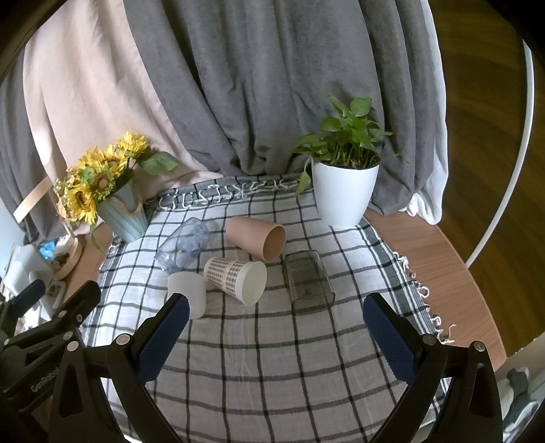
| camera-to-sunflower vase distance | 0.420 m. |
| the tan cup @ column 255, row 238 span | 0.119 m. |
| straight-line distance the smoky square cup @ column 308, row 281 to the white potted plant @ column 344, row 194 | 0.174 m. |
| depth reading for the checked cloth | 0.266 m. |
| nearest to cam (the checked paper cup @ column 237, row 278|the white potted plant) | The checked paper cup. |
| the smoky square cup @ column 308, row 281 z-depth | 0.357 m. |
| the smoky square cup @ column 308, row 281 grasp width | 0.076 m. |
